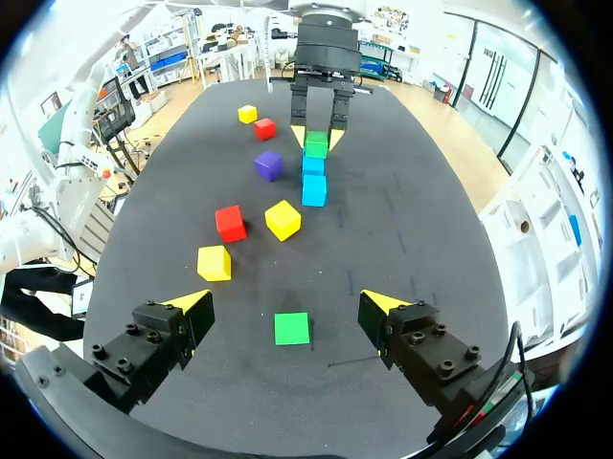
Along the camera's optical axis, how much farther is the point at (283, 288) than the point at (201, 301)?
12.3 cm
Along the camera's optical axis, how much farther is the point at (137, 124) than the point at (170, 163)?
166.6 cm
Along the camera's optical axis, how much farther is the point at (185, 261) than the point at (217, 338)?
4.8 cm
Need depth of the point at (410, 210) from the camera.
27.4 cm
